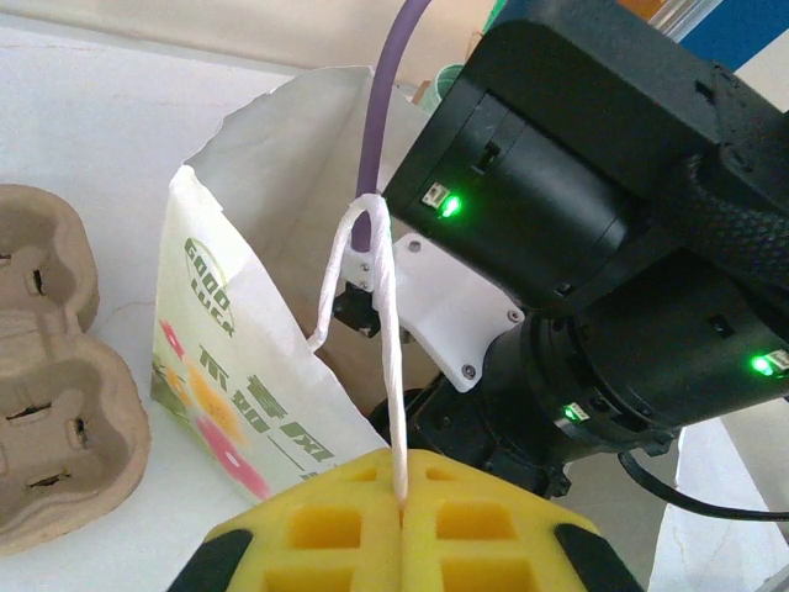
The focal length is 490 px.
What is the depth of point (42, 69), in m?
0.438
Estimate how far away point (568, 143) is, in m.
0.106
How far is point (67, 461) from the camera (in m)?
0.287
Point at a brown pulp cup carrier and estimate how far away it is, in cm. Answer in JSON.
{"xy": [43, 371], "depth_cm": 27.7}
